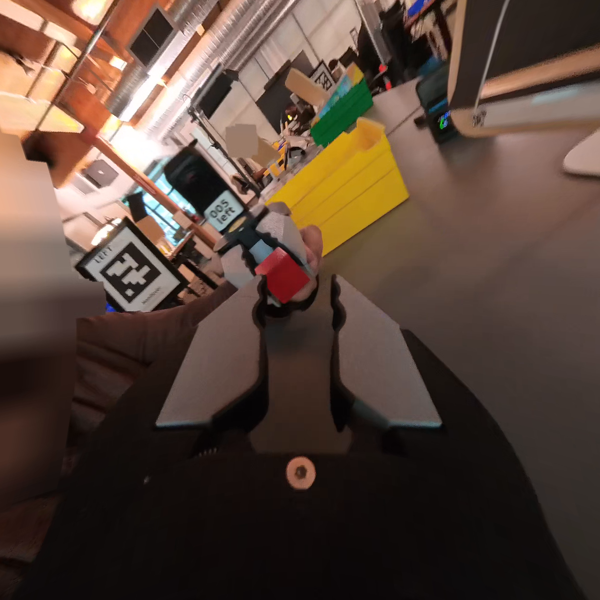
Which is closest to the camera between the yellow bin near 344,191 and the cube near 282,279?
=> The cube.
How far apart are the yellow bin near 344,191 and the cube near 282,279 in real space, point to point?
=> 25.1 cm.
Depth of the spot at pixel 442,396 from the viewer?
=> 6.9 cm.
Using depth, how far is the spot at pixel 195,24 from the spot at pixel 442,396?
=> 529.6 cm.
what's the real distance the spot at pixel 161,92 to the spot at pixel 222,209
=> 665.1 cm.
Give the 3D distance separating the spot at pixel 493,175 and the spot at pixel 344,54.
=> 457.3 cm.
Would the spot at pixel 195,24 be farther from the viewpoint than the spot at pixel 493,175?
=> Yes.
